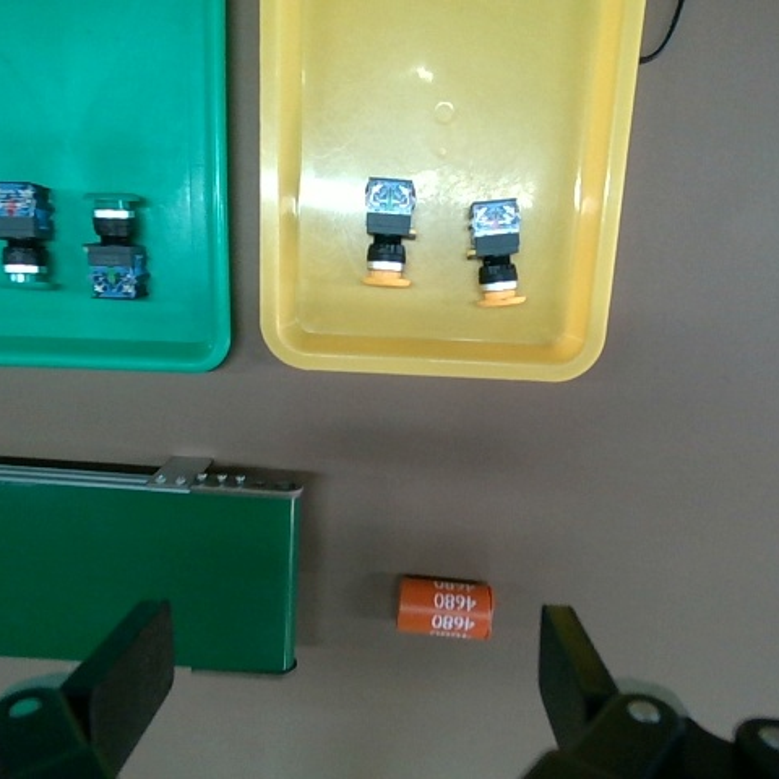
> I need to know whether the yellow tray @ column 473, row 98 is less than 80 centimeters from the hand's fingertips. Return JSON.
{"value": true}
